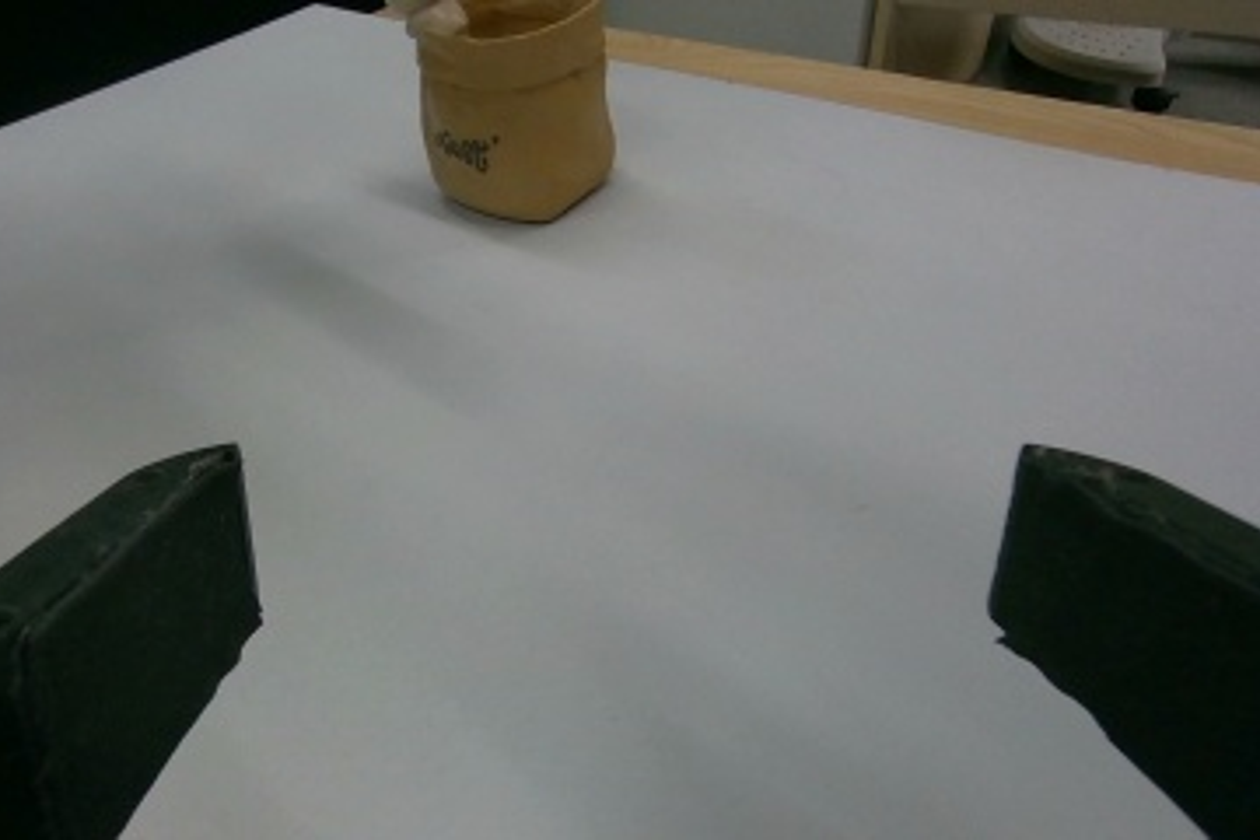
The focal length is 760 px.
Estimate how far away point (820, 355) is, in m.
0.242
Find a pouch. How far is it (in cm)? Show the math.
Pixel: (516, 110)
Edges: (421, 118), (606, 103)
Apparent span = sqrt((606 - 421)^2 + (118 - 103)^2) = 186 px
Real span ≈ 7.7 cm
Depth = focal length * real span / apparent span = 760 * 7.7 / 186 = 31.5 cm
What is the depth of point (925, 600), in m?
0.177
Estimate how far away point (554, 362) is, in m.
0.258
